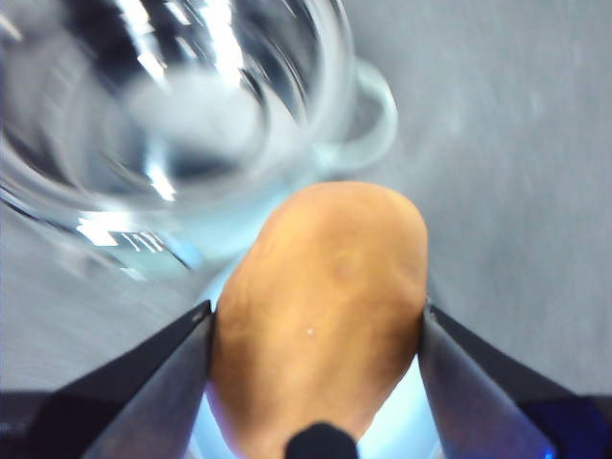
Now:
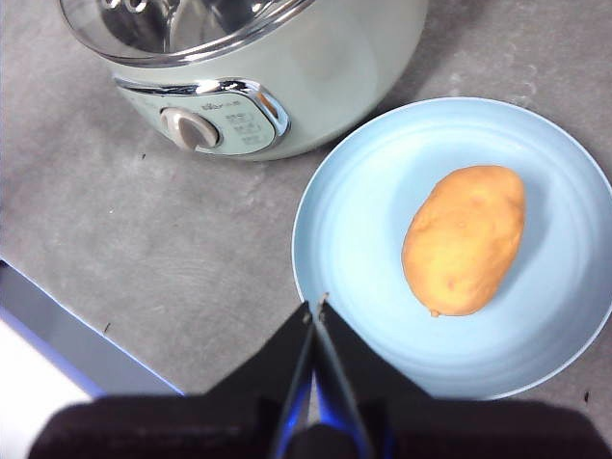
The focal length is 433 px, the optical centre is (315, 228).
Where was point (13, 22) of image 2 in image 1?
out of view
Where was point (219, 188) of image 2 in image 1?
[95, 281]
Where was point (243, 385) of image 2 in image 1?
on the gripper
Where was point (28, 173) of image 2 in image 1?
out of view
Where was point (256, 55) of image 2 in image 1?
[192, 225]
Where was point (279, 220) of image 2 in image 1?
hidden
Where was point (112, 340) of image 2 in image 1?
out of view
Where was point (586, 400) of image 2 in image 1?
out of view
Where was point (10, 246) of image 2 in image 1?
out of view
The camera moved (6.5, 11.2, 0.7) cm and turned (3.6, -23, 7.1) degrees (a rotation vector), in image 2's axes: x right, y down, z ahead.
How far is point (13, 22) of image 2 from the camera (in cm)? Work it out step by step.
Same point in image 1: out of view, so can't triangulate
Depth by eye ≈ 56.9 cm
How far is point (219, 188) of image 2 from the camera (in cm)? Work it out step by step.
Same point in image 1: (95, 281)
Lens distortion: small
With the camera's turn undone = (95, 281) rotated by (-3.6, 23, -7.1) degrees = (292, 316)
Disparity in y = 316 − 188 = 128 px
Pixels from centre = 316 − 228 = 88 px
Depth = (focal length × move down − pixels from centre × move ahead) ÷ disparity = (433 × 11.2 − 88 × 0.7) ÷ 128 = (4849.6 − 61.6) ÷ 128 = 4788 ÷ 128 = 37.4 cm
